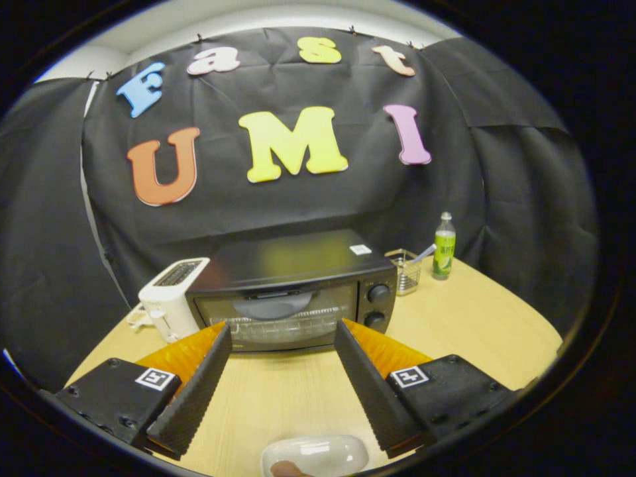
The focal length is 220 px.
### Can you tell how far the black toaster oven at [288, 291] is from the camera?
Roughly 0.292 m.

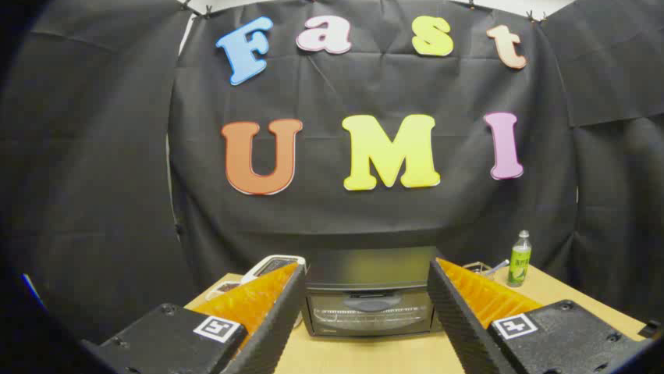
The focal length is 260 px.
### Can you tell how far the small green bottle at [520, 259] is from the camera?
Roughly 0.566 m.

